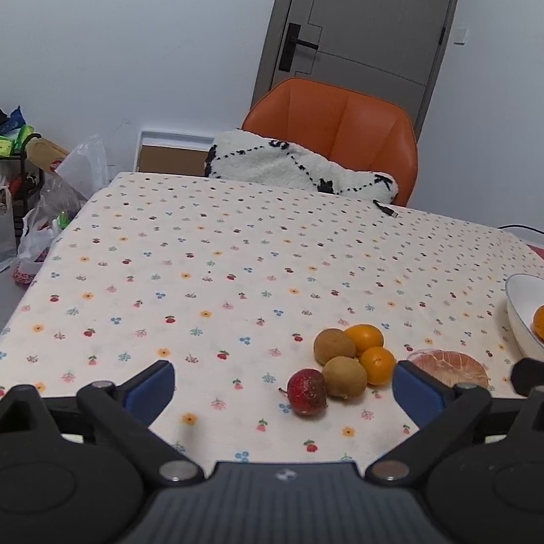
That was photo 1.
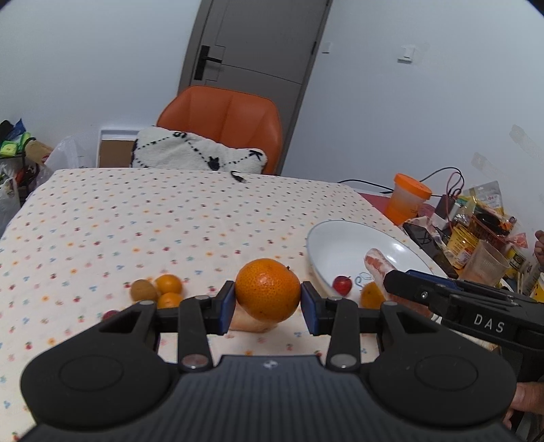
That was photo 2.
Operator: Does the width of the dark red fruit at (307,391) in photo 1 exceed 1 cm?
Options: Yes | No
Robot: Yes
